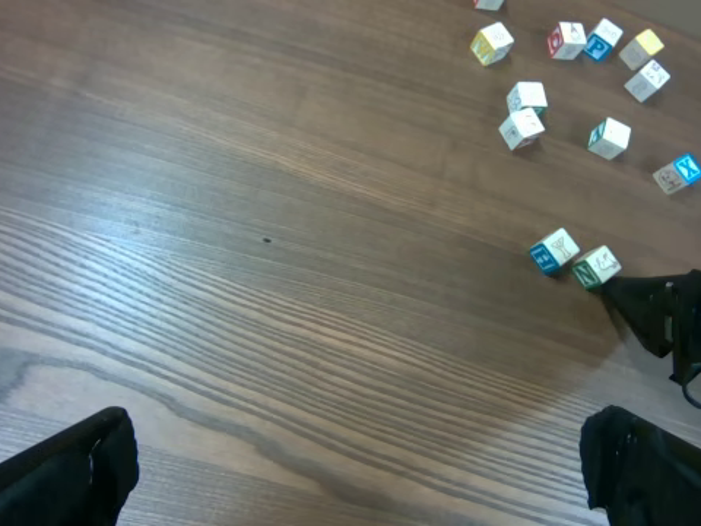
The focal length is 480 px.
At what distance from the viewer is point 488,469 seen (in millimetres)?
417

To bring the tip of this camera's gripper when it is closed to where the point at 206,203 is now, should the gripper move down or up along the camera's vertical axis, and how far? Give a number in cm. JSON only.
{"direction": "up", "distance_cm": 8.9}

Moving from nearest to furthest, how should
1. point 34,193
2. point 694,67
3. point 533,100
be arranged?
point 34,193
point 533,100
point 694,67

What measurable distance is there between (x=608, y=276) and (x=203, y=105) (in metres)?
0.435

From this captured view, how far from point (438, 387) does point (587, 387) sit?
0.152 metres

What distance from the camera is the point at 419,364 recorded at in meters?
0.435

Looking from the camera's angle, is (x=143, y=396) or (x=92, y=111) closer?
(x=143, y=396)

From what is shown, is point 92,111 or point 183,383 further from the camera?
point 92,111

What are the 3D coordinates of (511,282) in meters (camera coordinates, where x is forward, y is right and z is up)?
(0.472, 0.163, -0.020)

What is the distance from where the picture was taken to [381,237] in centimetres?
46.5

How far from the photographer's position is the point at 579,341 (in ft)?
1.525

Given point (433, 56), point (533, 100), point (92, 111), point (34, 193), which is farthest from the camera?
point (433, 56)

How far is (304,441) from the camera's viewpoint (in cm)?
40.3

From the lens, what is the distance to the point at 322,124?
489 millimetres

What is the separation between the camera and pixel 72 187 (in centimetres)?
43.5

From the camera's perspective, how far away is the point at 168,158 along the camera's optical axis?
0.455 meters

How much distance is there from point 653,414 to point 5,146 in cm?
66.4

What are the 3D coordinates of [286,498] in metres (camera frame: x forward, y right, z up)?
(0.389, -0.052, -0.193)

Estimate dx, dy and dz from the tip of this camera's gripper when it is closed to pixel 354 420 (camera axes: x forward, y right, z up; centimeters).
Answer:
(31.8, 0.1, -10.3)

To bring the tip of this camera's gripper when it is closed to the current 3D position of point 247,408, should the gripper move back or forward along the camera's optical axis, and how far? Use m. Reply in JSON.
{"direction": "forward", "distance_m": 0.309}

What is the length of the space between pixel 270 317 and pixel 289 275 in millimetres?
43

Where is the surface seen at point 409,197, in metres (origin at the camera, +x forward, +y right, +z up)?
(0.481, 0.060, 0.066)

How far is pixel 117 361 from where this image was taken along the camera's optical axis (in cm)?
40.0

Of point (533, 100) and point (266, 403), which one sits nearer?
point (266, 403)

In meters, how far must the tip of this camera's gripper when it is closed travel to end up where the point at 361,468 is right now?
0.339

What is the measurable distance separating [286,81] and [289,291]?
0.738 ft

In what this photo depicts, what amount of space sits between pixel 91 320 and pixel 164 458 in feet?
0.427
